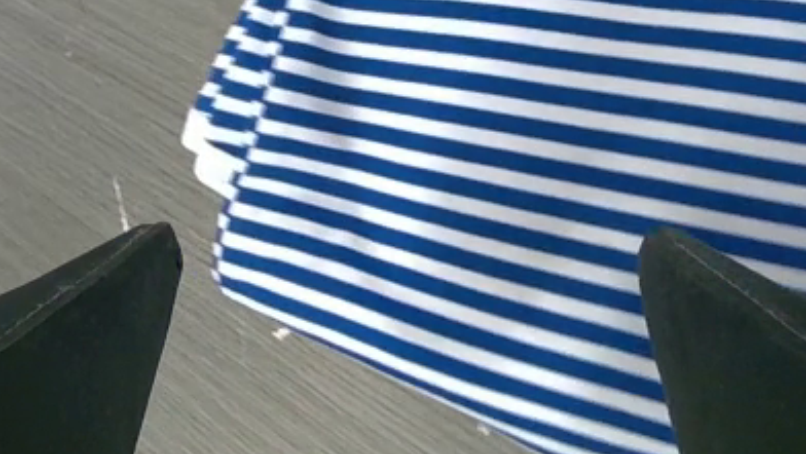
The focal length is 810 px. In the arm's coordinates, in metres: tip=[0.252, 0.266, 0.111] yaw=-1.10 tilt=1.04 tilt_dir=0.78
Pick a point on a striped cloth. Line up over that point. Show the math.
Striped cloth: pixel (543, 31)
Going straight down, the gripper lands at: (530, 238)
Gap right in the picture ≈ 0.005 m
Gap up in the picture ≈ 0.054 m
Picture right, in the arm's axes = (cos(yaw), sin(yaw)) = (cos(-1.10), sin(-1.10)) = (0.454, -0.891)
Picture up, in the arm's axes = (-sin(yaw), cos(yaw)) = (0.891, 0.454)
Move = gap right × picture right + gap up × picture up = 0.005 × (0.454, -0.891) + 0.054 × (0.891, 0.454) = (0.050, 0.020) m
Target = tip + move = (0.252, 0.266) + (0.050, 0.020) = (0.302, 0.286) m
Length of the move = √(0.050² + 0.020²) = 0.054 m
Already lined up (within 0.02 m)? 0.054 ≥ 0.02, so no
